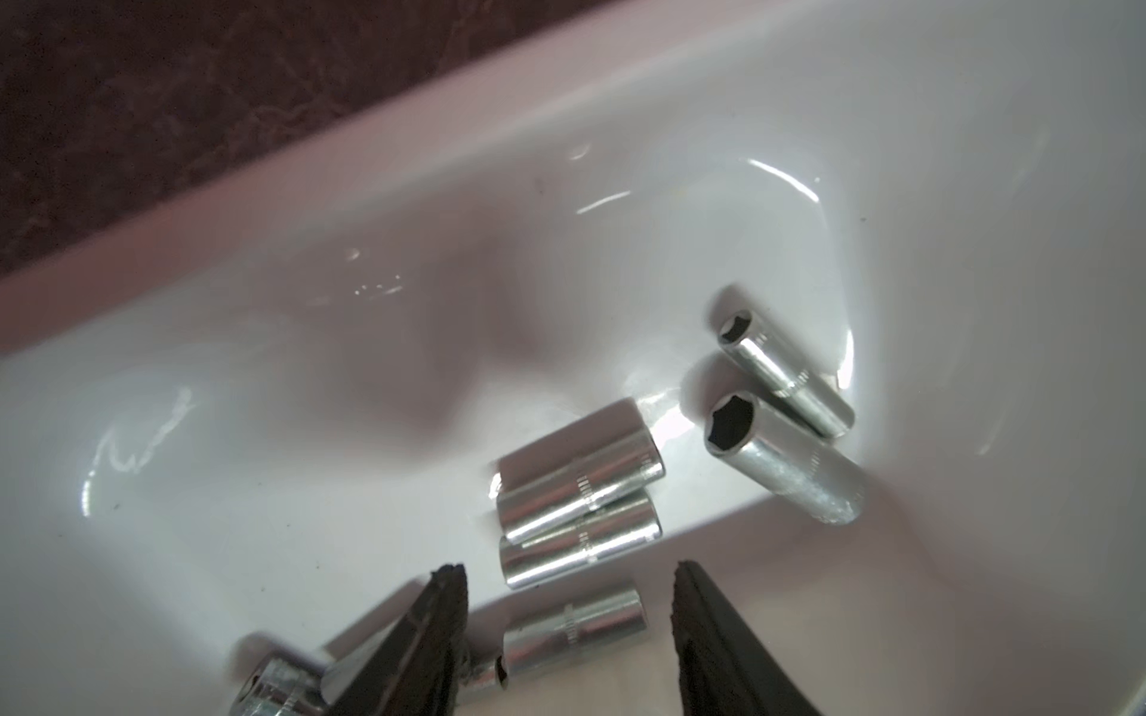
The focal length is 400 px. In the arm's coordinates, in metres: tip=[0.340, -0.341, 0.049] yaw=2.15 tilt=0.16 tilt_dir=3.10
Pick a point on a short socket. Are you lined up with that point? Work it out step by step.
Short socket: pixel (749, 339)
Spot straight below the gripper: (562, 513)
Gap right in the image ≈ 0.048 m
Gap up in the image ≈ 0.048 m
Image right, in the arm's axes = (cos(yaw), sin(yaw)) = (cos(2.15), sin(2.15)) = (-0.547, 0.837)
Image up, in the arm's axes = (-sin(yaw), cos(yaw)) = (-0.837, -0.547)
Move = gap right · image right + gap up · image up = 0.048 · (-0.547, 0.837) + 0.048 · (-0.837, -0.547) = (-0.066, 0.014) m
New position = tip + move = (0.340, -0.341) + (-0.066, 0.014) = (0.274, -0.327) m
Length of the move = √((-0.066)² + 0.014²) = 0.067 m
Lined up (within 0.02 m)? 0.067 ≥ 0.02, so no
